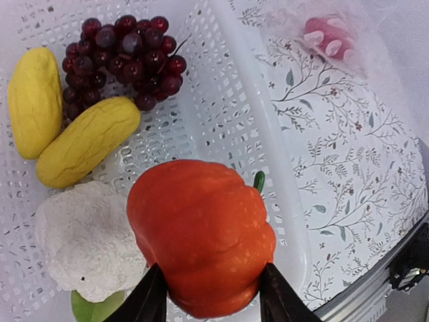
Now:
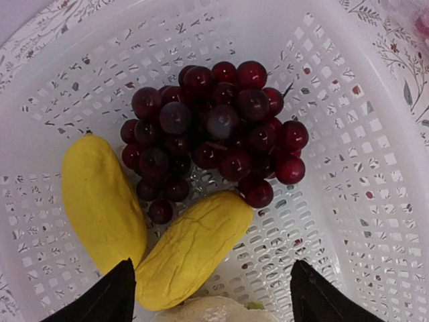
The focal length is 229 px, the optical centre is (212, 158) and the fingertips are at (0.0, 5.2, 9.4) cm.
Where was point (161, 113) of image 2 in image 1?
[98, 33]
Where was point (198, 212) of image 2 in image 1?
[101, 103]
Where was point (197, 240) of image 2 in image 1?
[95, 118]
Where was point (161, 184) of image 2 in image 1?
[82, 87]
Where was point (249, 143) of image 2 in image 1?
[145, 59]
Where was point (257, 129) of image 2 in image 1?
[152, 52]
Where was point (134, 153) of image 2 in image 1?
[71, 60]
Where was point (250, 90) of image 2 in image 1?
[154, 29]
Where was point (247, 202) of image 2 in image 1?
[136, 105]
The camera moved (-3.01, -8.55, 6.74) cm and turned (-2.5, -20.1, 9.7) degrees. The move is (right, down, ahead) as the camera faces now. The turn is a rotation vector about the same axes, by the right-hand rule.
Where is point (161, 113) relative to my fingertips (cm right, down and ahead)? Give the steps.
Same point in image 1: (98, 33)
Lens distortion: too large to triangulate
Depth by eye ≈ 13.3 cm
Right of the camera = (x - centre x) · depth / focal length = (161 - 212) · 13.3 / 229 = -3.0 cm
Down from the camera = (y - centre y) · depth / focal length = (113 - 158) · 13.3 / 229 = -2.6 cm
From the fingertips = (right, down, depth) - fingertips = (-3.0, -2.6, 13.3) - (0.0, 5.2, 9.4) = (-3.0, -7.8, 3.9) cm
Between the fingers? no
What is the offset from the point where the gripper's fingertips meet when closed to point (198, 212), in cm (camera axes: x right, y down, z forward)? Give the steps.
Same point in image 1: (101, 103)
Lens distortion: large, but it mostly cancels out here
With the camera's turn undone = (101, 103) rotated by (2.5, 20.1, -9.7) degrees = (181, 110)
Disparity in y = 110 - 212 = -102 px
Pixels from centre = 110 - 158 = -48 px
Depth = (focal length · move down - pixels from centre · move ahead) / disparity = (229 · (-8.55) - (-48) · 6.74) / (-102) = (-1957.95 - (-323.52)) / (-102) = -1634.43 / (-102) = 16.0 cm
Right of the camera = (x - centre x) · depth / focal length = (198 - 212) · 16.0 / 229 = -1.0 cm
Down from the camera = (y - centre y) · depth / focal length = (212 - 158) · 16.0 / 229 = 3.8 cm
From the fingertips = (right, down, depth) - fingertips = (-1.0, 3.8, 16.0) - (0.0, 5.2, 9.4) = (-1.0, -1.4, 6.6) cm
Between the fingers? no
